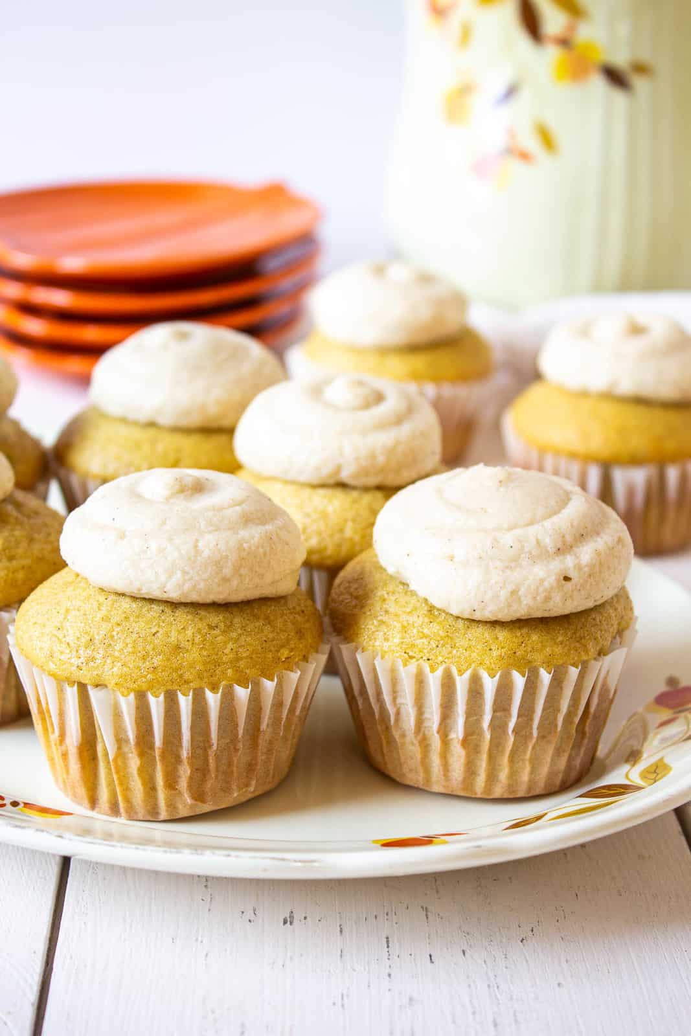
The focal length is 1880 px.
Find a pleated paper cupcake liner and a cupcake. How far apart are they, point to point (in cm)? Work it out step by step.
Pleated paper cupcake liner: pixel (168, 740), depth ~ 42.0 cm
Cupcake: pixel (172, 647), depth ~ 41.5 cm
Difference across the image ~ 2.1 cm
Depth difference = 42.0 - 41.5 = 0.5 cm
Distance = sqrt(difference across the image**2 + depth difference**2) = sqrt(2.1**2 + 0.5**2) = 2.2 cm
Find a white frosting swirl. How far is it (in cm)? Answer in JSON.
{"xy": [502, 543], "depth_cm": 41.8}
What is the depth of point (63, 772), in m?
0.430
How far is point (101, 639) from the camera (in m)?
0.416
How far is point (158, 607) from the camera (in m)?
0.419
